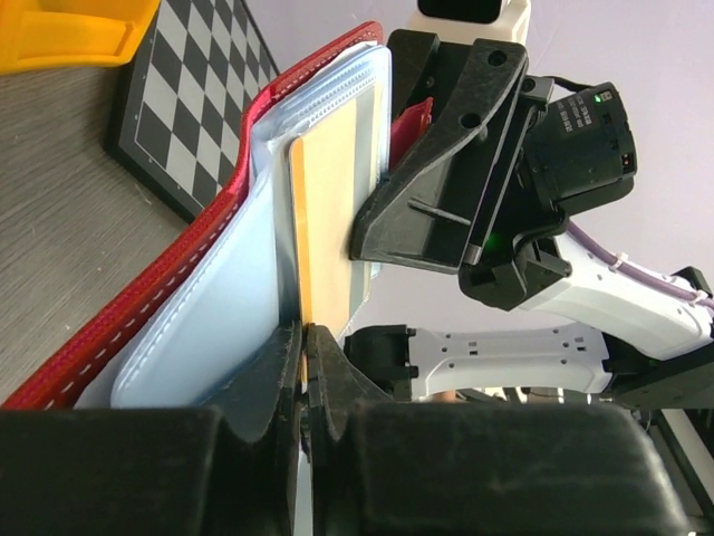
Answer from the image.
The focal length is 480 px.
jaw tip to the red card holder seen at <52, 388> distance ... 8.3 centimetres
jaw tip to the tan credit card seen at <333, 155> distance ... 5.3 centimetres
